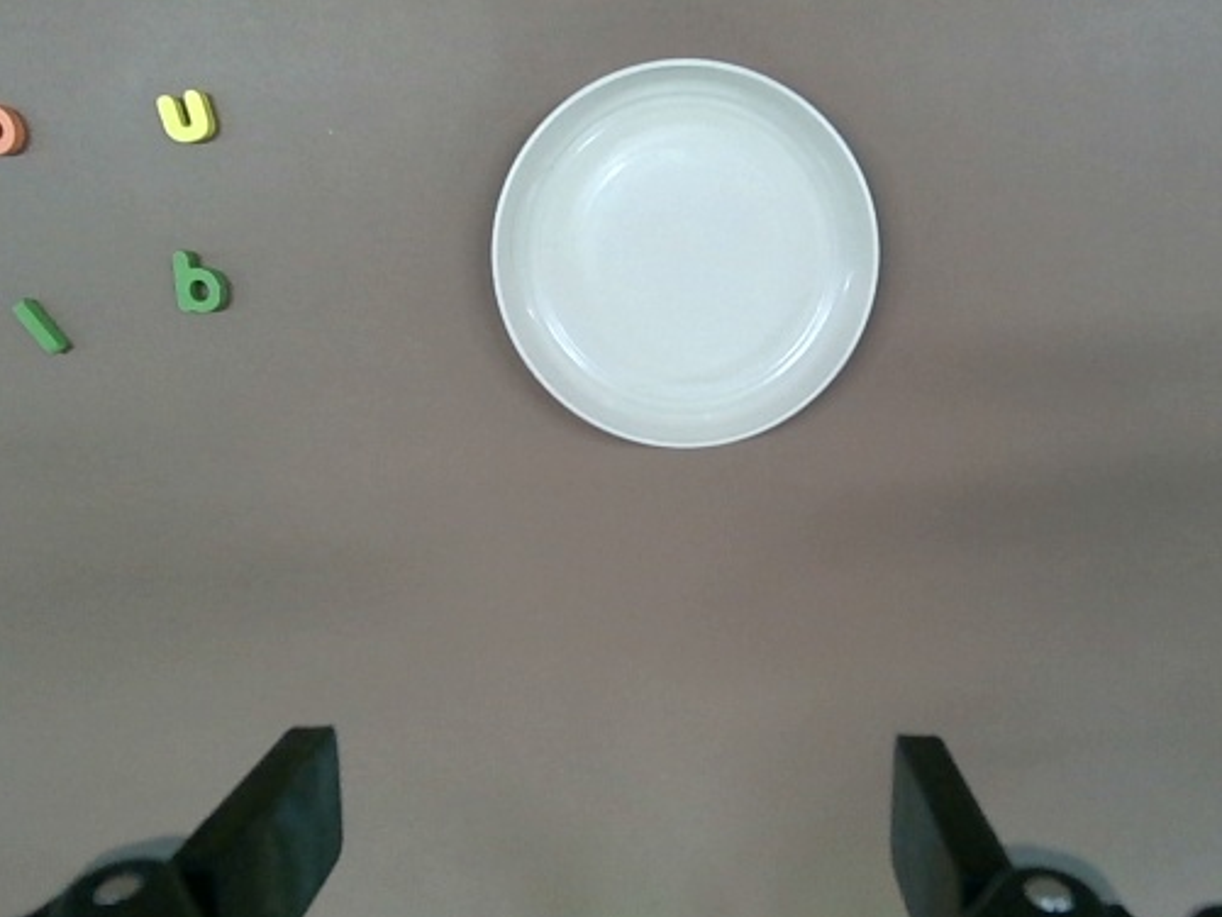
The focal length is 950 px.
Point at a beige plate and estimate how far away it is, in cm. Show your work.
Location: (684, 252)
Edges: (491, 253), (881, 253)
Apparent size = 881 - 491 = 390 px
Actual size ≈ 20.2 cm
Depth = focal length · actual size / apparent size = 950 · 20.2 / 390 = 49.2 cm
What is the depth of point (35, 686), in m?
0.576
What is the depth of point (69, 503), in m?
0.545
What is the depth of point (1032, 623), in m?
0.564
